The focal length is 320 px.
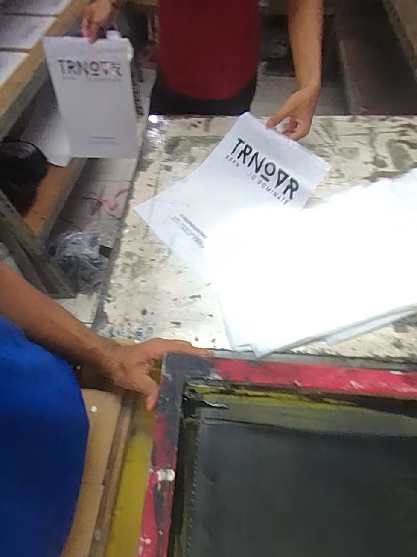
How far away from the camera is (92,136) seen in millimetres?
1059

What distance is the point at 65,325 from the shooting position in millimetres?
438

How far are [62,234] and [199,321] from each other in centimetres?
104.4

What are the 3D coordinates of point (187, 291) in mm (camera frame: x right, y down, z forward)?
(-38, 23, 576)

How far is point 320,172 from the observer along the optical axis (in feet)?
2.019

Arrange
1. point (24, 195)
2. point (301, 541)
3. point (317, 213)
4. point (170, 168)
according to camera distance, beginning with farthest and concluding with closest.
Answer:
point (24, 195) → point (170, 168) → point (317, 213) → point (301, 541)

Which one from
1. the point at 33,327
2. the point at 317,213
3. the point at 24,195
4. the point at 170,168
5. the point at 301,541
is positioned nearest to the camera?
the point at 301,541

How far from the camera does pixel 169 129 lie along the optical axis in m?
0.806

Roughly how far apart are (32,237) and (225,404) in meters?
0.994

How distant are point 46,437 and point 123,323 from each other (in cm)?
26.4

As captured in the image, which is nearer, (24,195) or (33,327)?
(33,327)

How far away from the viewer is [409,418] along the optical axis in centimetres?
42.8

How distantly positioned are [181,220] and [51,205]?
943 mm

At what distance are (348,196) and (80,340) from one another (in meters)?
0.554

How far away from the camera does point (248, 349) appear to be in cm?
51.7

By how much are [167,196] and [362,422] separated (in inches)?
21.58

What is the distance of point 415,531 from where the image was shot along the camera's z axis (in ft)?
1.204

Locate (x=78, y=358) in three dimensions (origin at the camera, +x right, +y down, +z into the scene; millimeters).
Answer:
(-186, 113, 454)

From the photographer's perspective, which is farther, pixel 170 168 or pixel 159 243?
pixel 170 168

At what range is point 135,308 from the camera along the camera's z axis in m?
0.561

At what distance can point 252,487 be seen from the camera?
38.0 centimetres

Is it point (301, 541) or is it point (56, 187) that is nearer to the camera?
point (301, 541)

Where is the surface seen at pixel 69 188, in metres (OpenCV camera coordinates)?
(-0.593, -0.385, 1.352)
